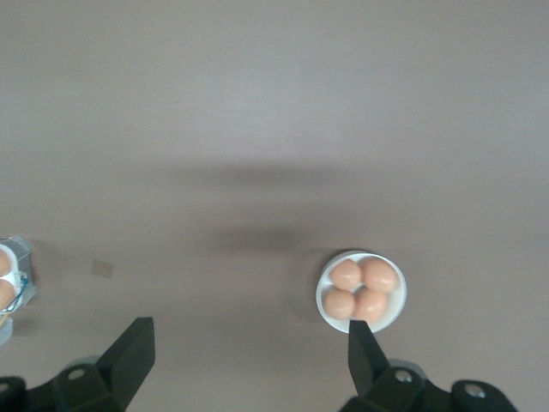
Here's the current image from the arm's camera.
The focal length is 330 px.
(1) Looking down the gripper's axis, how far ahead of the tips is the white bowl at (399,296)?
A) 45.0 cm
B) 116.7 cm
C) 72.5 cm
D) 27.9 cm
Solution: D) 27.9 cm
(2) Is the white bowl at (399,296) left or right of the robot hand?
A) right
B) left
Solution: A) right
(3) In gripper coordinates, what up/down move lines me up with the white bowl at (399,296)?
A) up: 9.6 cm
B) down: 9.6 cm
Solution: B) down: 9.6 cm
